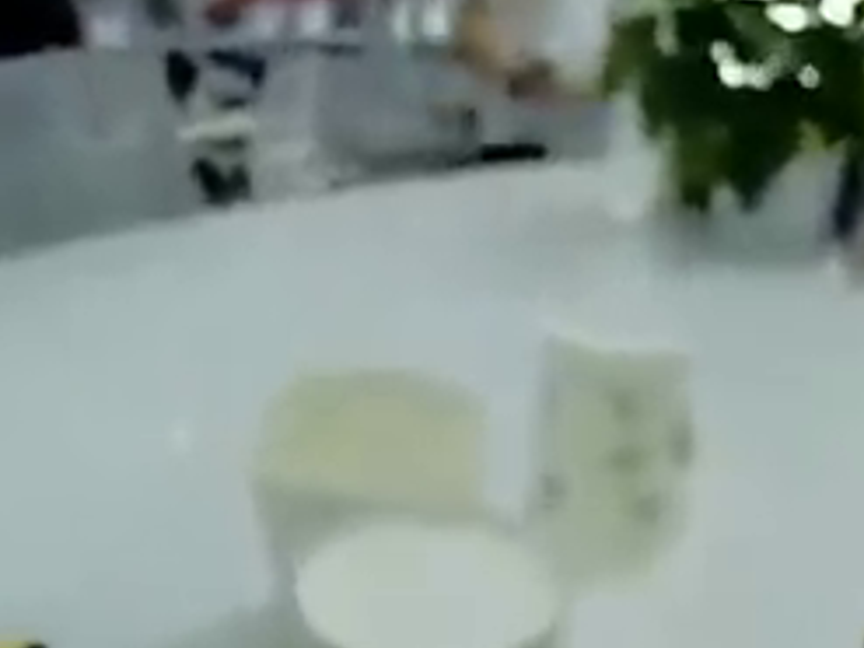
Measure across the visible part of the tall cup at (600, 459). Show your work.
Actual size ≈ 5.9 cm
Edges: (535, 455), (692, 466)
Apparent size = √((692 − 535)² + (466 − 455)²) = 157 px
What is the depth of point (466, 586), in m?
0.140
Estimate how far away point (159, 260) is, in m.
0.745
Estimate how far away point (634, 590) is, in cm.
25.3
